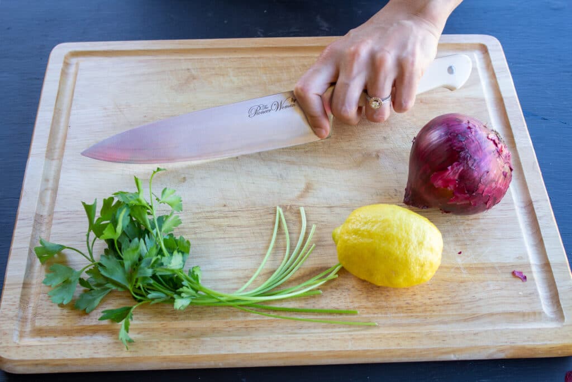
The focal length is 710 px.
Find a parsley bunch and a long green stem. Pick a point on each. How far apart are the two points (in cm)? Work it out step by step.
Parsley bunch: pixel (165, 262), depth ≈ 51.0 cm
Long green stem: pixel (308, 320), depth ≈ 53.6 cm
Gap across the image ≈ 11.3 cm
Depth gap = 53.6 - 51.0 = 2.6 cm
Straight-line distance = sqrt(gap across the image^2 + depth gap^2) = sqrt(11.3^2 + 2.6^2) = 11.6 cm
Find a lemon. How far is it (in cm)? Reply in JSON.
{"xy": [389, 246], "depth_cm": 51.5}
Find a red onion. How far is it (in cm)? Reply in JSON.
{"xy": [458, 166], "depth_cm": 53.7}
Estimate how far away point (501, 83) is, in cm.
66.2
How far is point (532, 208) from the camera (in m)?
0.592
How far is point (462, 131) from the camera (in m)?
0.546
